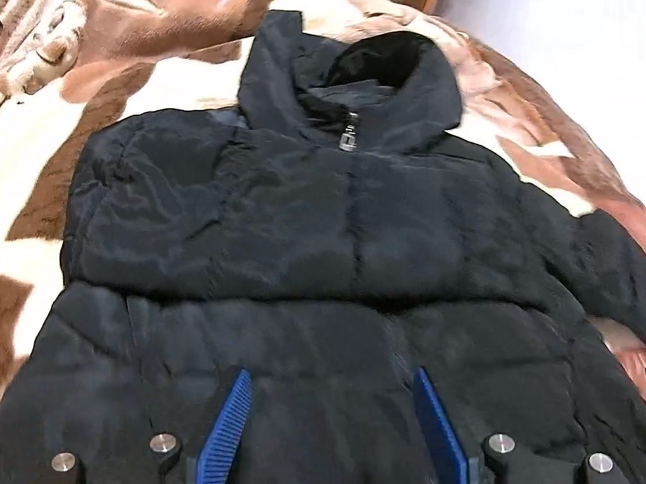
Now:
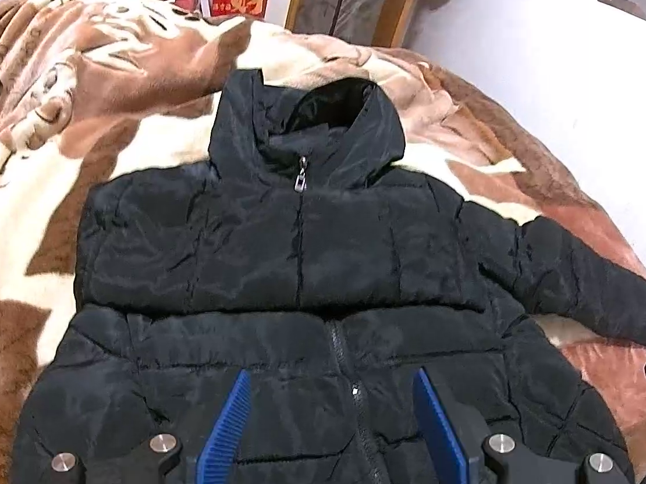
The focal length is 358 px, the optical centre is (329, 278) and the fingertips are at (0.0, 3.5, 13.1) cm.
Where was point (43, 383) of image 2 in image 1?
[20, 382]
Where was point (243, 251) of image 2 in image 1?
[284, 222]
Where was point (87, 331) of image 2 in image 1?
[74, 320]
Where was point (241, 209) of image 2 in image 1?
[281, 167]
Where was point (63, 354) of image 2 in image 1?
[43, 348]
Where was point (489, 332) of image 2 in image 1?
[556, 337]
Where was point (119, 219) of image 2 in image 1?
[122, 171]
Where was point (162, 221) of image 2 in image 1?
[179, 178]
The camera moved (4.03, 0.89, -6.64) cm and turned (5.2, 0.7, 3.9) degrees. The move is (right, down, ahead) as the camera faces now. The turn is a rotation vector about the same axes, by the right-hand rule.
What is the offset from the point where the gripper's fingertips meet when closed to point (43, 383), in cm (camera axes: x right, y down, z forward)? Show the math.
In image 1: (20, 382)
Lens distortion: too large to triangulate
Depth by eye ≈ 17.9 cm
Right of the camera ≈ -19.5 cm
Down from the camera ≈ 7.1 cm
Offset = (right, down, depth) - fingertips = (-19.5, 7.1, 17.9) - (0.0, 3.5, 13.1) = (-19.5, 3.6, 4.8) cm
Between the fingers? no
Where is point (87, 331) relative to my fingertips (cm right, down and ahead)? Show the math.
In image 1: (74, 320)
Lens distortion: significant, but it mostly cancels in the depth
Corrected for the turn = (74, 320) rotated by (-5.2, -0.7, -3.9) degrees = (68, 372)
Parallax in y = 372 - 331 = 41 px
Pixels from centre = 372 - 278 = 94 px
Depth = (focal length * move down - pixels from centre * move ahead) / parallax = (358 * 0.89 - 94 * (-6.64)) / 41 = (318.62 - (-624.16)) / 41 = 942.78 / 41 = 23.0 cm
Right of the camera ≈ -18.8 cm
Down from the camera ≈ 4.1 cm
Offset = (right, down, depth) - fingertips = (-18.8, 4.1, 23.0) - (0.0, 3.5, 13.1) = (-18.8, 0.6, 9.9) cm
Between the fingers? no
